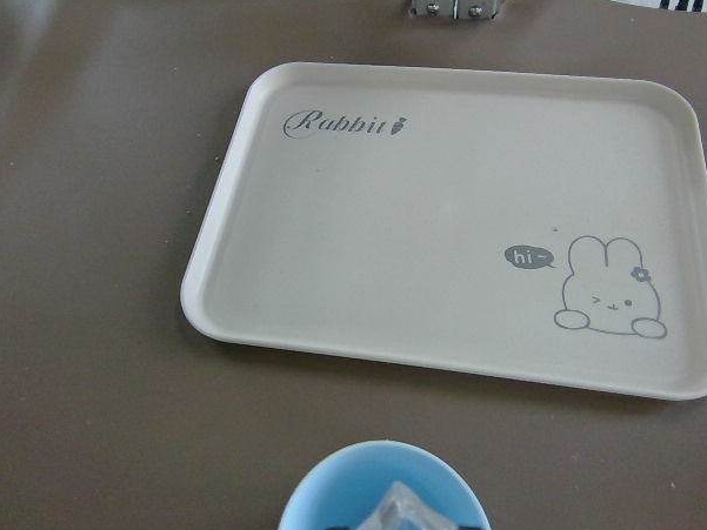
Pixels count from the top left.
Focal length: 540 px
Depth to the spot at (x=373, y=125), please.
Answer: 388 mm
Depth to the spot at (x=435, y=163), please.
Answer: 368 mm
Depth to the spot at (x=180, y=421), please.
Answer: 301 mm
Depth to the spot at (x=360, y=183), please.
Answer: 365 mm
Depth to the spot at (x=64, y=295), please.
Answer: 345 mm
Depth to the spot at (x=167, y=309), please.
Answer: 334 mm
